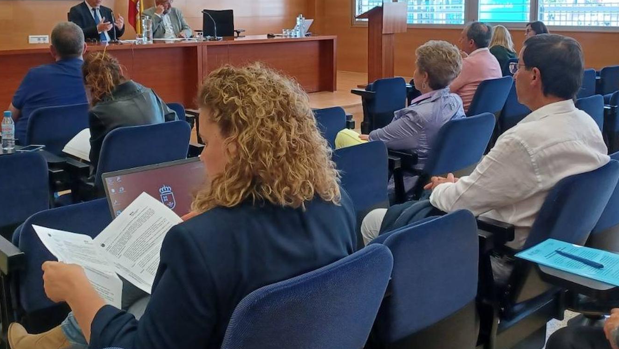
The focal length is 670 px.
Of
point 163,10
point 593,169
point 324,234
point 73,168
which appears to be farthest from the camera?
point 163,10

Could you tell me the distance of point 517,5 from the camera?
952cm

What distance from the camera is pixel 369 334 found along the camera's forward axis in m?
1.64

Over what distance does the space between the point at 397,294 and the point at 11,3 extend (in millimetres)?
7727

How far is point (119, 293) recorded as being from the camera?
1.69m

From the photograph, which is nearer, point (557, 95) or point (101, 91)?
point (557, 95)

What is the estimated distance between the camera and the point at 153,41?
7222 mm

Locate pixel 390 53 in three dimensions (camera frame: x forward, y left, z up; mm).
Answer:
(8177, -991, 1481)

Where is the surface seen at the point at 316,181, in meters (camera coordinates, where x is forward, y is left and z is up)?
(1.44, -0.01, -0.01)

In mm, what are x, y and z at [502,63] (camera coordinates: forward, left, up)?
(5942, -1700, 977)

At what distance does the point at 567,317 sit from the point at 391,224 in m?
1.04

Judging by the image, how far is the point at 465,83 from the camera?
5055 mm

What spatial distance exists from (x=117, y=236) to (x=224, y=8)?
358 inches

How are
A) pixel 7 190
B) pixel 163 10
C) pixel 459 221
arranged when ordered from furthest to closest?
pixel 163 10
pixel 7 190
pixel 459 221

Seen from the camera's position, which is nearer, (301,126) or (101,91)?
(301,126)

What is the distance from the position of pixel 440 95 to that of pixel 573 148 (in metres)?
1.37

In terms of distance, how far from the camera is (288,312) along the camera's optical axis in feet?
4.04

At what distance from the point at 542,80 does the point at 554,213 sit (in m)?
0.58

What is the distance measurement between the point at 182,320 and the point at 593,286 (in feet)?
3.40

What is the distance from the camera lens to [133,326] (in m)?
1.38

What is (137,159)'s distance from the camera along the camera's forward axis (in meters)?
3.15

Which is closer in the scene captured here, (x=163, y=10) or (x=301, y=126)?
(x=301, y=126)

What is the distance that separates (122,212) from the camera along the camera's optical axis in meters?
1.67
